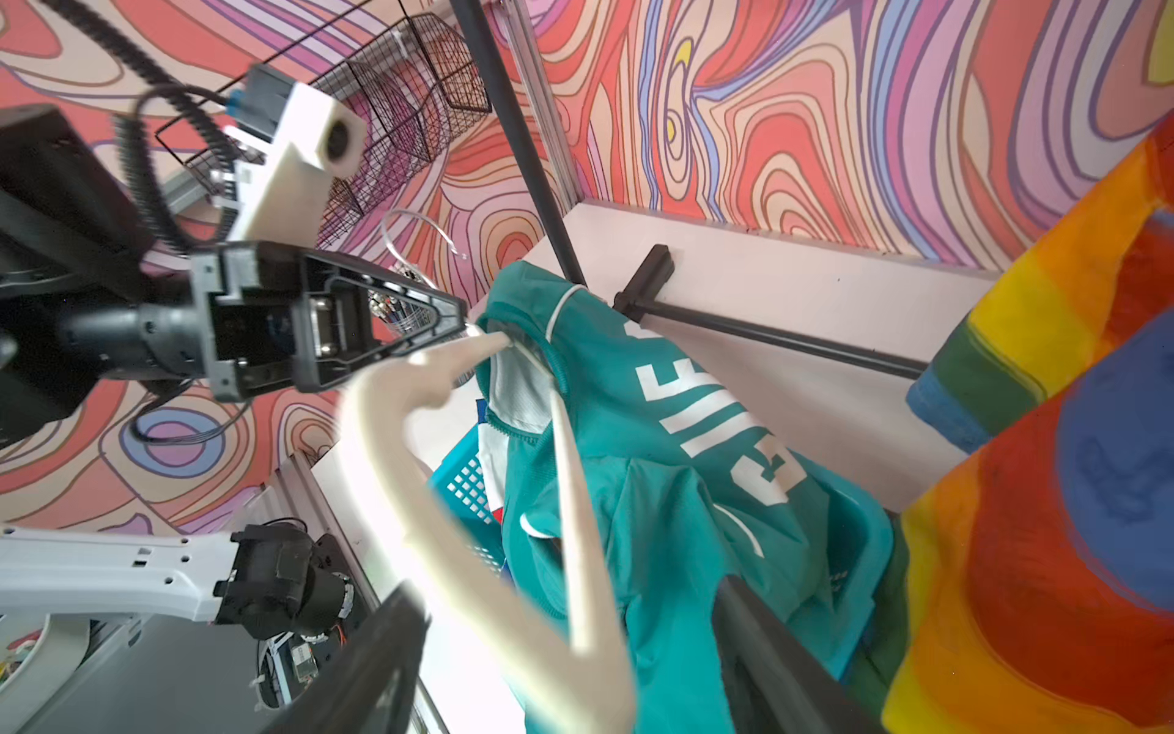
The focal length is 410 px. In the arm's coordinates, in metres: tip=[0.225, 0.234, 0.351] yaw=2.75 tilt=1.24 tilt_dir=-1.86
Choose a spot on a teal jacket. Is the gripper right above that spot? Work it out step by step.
Teal jacket: at (668, 445)
Where the gripper would land: (667, 703)
Offset right in the picture ≈ 0.023 m
Offset up in the picture ≈ 0.137 m
Picture right, in the arm's axes = (cos(yaw), sin(yaw)) = (cos(2.75), sin(2.75)) = (-0.924, 0.382)
Picture up, in the arm's axes = (-sin(yaw), cos(yaw)) = (-0.382, -0.924)
Move = offset right × picture right + offset up × picture up = 0.023 × (-0.924, 0.382) + 0.137 × (-0.382, -0.924) = (-0.074, -0.118) m
Target = tip + move = (0.225, 0.234) + (-0.074, -0.118) = (0.151, 0.116) m
Distance to move = √((-0.074)² + (-0.118)²) = 0.139 m
Lined up (within 0.02 m)? 0.139 ≥ 0.02, so no
